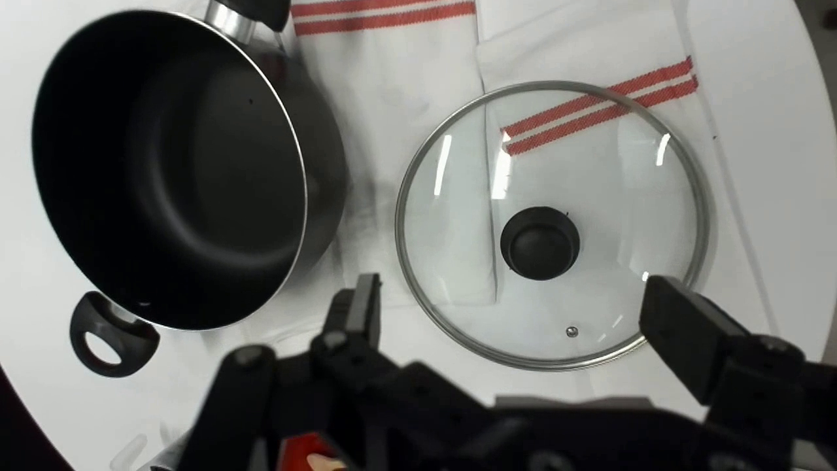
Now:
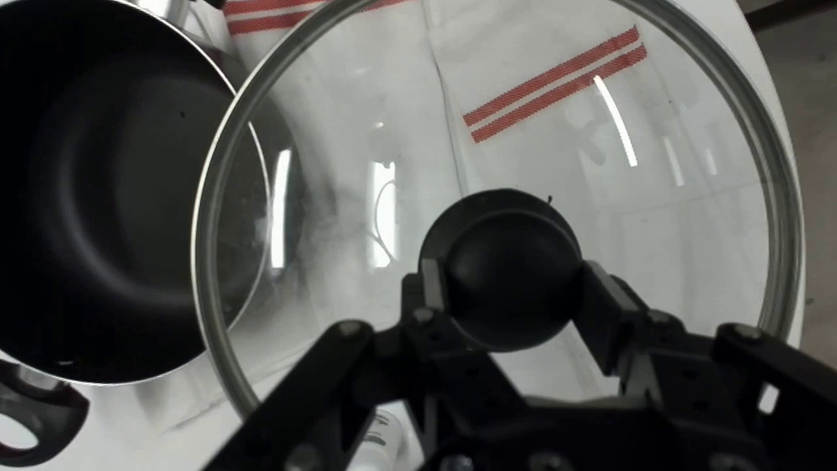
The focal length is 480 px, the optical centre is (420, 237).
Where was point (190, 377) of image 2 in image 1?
[243, 327]
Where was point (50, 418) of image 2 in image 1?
[131, 344]
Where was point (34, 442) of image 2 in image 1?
[118, 360]
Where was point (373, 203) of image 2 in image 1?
[405, 201]
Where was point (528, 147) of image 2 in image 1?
[559, 166]
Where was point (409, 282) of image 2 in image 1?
moved
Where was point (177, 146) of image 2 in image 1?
[245, 128]
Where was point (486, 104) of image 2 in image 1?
[524, 120]
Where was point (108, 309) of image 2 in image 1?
[181, 260]
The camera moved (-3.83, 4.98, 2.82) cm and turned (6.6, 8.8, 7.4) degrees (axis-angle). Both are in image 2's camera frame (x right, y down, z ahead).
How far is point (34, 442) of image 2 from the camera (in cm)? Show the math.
Match in image 1: (118, 360)
Lens distortion: small
Without the rotation = (118, 360) rotated by (-6.6, -8.8, -7.4) degrees = (12, 491)
Parallax in y = 491 - 442 = 49 px
Pixels from centre = 491 - 237 = 254 px
Depth = (focal length * move down - pixels from centre * move ahead) / parallax = (480 * 4.98 - 254 * 2.82) / 49 = (2390.4 - 716.28) / 49 = 1674.12 / 49 = 34.2 cm
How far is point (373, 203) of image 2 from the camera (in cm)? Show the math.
Match in image 1: (405, 201)
Lens distortion: small
Without the rotation = (405, 201) rotated by (-6.6, -8.8, -7.4) degrees = (329, 263)
Parallax in y = 263 - 203 = 60 px
Pixels from centre = 263 - 237 = 26 px
Depth = (focal length * move down - pixels from centre * move ahead) / parallax = (480 * 4.98 - 26 * 2.82) / 60 = (2390.4 - 73.32) / 60 = 2317.08 / 60 = 38.6 cm
